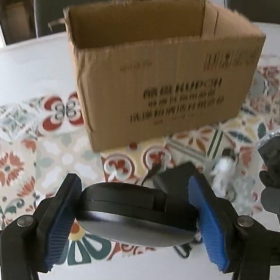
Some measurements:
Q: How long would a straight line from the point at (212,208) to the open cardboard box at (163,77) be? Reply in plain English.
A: About 6.8 inches apart.
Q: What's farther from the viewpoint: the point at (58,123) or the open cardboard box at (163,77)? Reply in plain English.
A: The point at (58,123) is farther.
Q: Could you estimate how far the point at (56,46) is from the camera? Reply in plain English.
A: 20.2 inches, roughly.
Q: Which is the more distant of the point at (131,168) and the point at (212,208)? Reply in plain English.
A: The point at (131,168) lies farther out.
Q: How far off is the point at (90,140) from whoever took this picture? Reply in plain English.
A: That's 10.9 inches.
